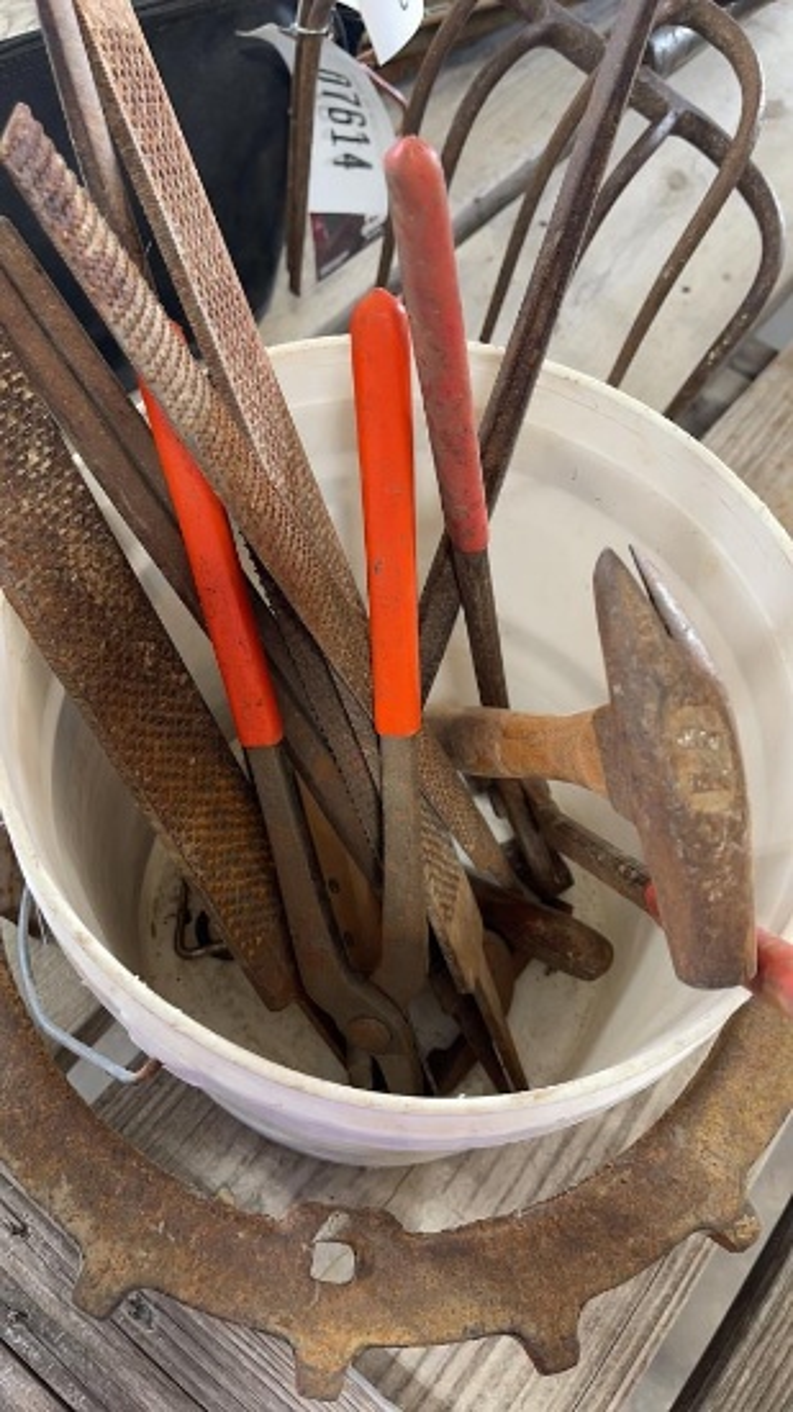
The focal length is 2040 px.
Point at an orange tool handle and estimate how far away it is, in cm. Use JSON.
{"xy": [386, 507], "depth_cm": 67.1}
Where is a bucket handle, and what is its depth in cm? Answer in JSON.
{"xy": [47, 1020], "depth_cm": 75.7}
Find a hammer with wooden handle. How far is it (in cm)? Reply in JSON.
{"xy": [645, 766], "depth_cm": 59.2}
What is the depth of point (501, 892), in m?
0.893
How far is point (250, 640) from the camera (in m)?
0.737
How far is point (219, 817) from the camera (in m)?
0.756
